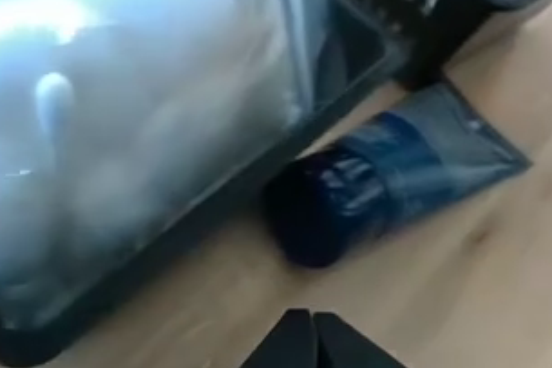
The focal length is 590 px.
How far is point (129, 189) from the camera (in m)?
0.094
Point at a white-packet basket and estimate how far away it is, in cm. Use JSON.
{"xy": [147, 254], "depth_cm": 10.2}
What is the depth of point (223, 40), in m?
0.094
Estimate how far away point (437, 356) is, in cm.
16.3
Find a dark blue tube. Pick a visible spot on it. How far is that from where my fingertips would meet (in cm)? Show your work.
Where the fingertips would meet: at (310, 349), depth ≈ 11.0 cm
Dark blue tube: at (391, 182), depth ≈ 15.6 cm
Forward = object depth - fingertip depth = 15.6 - 11.0 = 4.6 cm
Right of the fingertips ≈ 2.6 cm
Down from the fingertips ≈ -3.6 cm
Total distance = √(forward² + right² + down²) = √(4.6² + 2.6² + (-3.6)²) = 6.4 cm
